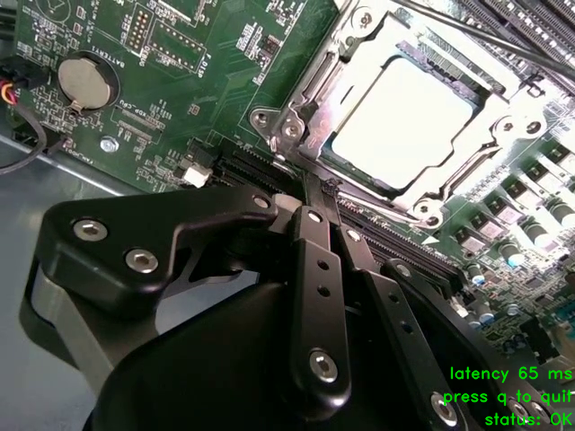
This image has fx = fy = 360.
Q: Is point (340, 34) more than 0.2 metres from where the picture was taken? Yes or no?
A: no
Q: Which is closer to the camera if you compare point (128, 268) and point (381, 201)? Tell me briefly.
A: Point (128, 268) is the nearer one.
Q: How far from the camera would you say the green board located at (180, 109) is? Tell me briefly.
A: About 0.147 metres.
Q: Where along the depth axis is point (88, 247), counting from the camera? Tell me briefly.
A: Approximately 0.067 metres.
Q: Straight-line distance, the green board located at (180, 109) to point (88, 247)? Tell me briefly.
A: The distance is about 0.094 metres.
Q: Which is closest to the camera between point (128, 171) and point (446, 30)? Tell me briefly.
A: point (446, 30)
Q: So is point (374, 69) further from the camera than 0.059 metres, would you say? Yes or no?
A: yes
